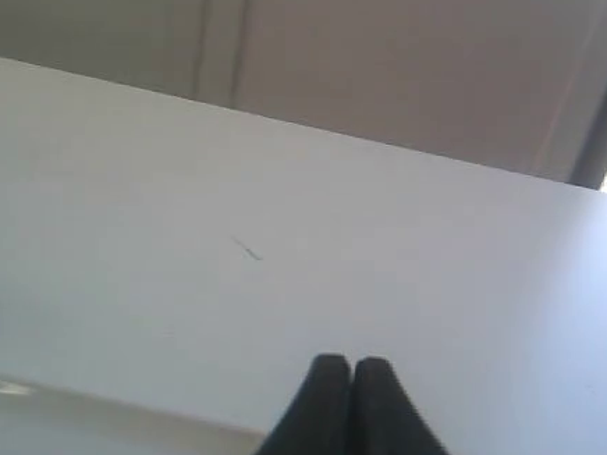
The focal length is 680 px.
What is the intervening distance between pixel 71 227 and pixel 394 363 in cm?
42.7

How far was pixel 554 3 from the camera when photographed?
742mm

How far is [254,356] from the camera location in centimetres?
40.0

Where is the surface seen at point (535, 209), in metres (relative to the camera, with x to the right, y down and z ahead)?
(0.214, -0.017, 0.621)

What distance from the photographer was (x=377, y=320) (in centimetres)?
44.5

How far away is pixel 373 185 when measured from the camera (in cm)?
61.7

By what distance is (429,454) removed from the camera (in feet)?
0.264

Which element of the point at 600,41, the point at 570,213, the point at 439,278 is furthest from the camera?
the point at 600,41

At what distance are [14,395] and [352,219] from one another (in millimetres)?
288

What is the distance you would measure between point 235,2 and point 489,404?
0.538 m

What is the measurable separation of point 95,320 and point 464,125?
53.7 cm

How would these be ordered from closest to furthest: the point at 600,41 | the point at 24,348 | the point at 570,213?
the point at 24,348
the point at 570,213
the point at 600,41

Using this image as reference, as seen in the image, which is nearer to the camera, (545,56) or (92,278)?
(92,278)

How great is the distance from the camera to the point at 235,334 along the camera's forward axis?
0.415 metres

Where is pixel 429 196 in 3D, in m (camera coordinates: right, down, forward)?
(0.114, -0.028, 0.613)

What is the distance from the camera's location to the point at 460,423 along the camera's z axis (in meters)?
0.375

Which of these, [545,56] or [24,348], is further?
[545,56]

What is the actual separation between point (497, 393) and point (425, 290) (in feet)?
0.336

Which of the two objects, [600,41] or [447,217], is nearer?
[447,217]

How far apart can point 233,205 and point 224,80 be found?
295 millimetres

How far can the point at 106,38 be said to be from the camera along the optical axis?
788 millimetres

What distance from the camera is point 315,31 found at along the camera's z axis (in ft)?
2.514

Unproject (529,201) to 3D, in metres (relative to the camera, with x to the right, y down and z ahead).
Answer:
(0.214, -0.025, 0.638)
